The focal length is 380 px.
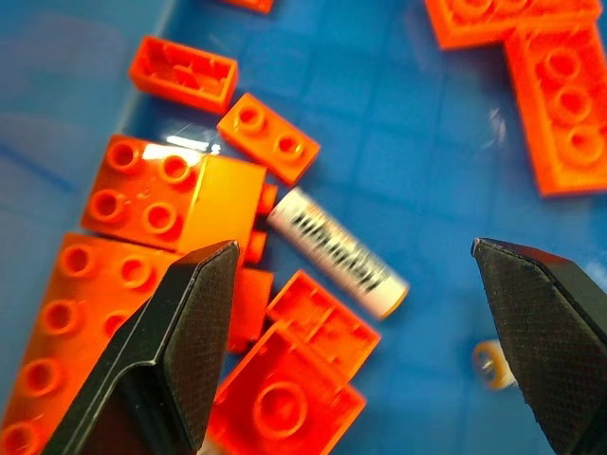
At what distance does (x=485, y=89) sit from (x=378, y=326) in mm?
100

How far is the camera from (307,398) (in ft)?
0.347

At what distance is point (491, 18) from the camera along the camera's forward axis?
133mm

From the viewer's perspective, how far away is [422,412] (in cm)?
11.9

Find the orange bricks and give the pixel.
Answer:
(179, 185)

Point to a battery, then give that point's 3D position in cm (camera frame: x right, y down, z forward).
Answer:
[337,251], at (1.2, 0.8, 11.7)

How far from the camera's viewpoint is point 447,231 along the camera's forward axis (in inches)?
5.23

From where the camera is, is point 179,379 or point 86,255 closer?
point 179,379

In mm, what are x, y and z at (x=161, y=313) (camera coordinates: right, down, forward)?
(-25, 15, 67)

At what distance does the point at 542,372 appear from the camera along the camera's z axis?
0.073m

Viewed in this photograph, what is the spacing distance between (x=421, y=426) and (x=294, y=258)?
67 millimetres

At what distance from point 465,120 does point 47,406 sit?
16.1cm

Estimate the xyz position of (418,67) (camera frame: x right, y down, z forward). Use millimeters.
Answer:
(47, -62, 145)

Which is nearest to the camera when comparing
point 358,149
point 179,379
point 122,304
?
point 179,379

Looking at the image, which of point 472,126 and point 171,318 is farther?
point 472,126

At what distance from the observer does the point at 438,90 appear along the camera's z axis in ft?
0.471

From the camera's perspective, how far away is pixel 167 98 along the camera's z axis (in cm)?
12.6

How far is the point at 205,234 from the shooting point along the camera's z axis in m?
0.109

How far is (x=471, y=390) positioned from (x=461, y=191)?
68 millimetres
